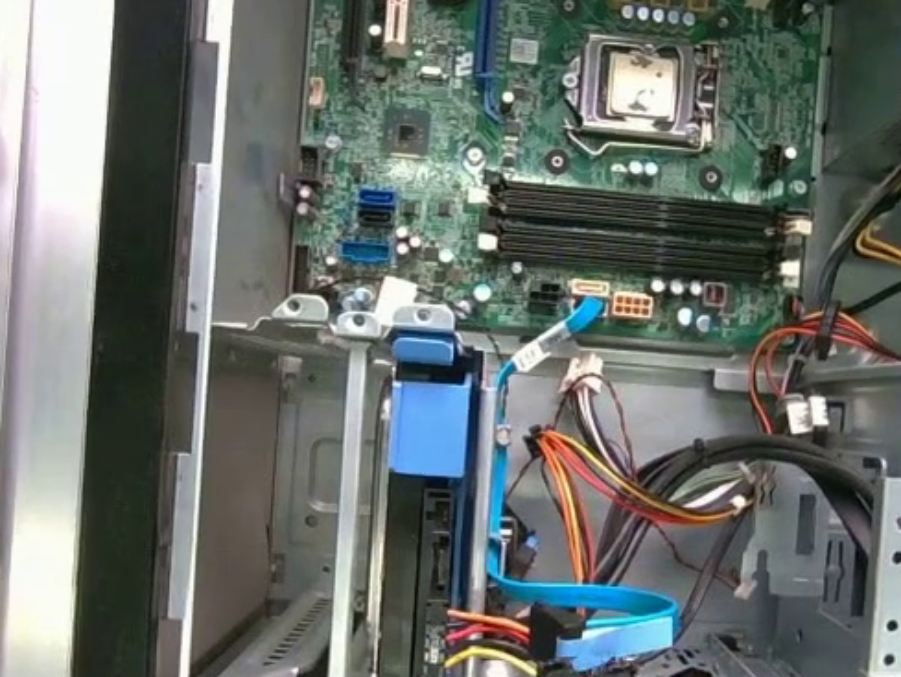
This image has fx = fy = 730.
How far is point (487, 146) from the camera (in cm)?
35.0
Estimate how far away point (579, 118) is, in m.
0.349
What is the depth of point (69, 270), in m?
0.355
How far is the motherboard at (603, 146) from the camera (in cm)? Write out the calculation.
Actual size ≈ 24.7 cm
Edges: (304, 123), (811, 163)
Size in pixels = √((811 - 304)² + (163 - 123)²) = 509 px
Distance from the camera = focal length × actual size / size in pixels = 730 × 24.7 / 509 = 35.4 cm
